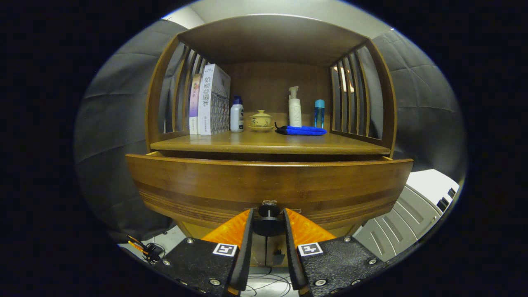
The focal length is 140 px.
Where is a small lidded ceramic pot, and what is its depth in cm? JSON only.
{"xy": [260, 120], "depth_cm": 41.4}
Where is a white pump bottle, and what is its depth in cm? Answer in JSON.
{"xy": [294, 108], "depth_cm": 44.0}
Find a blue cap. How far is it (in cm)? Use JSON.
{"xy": [237, 100], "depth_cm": 39.3}
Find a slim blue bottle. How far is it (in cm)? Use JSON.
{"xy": [319, 114], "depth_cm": 43.5}
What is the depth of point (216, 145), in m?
0.211
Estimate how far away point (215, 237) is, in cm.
7.9
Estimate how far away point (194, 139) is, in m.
0.278
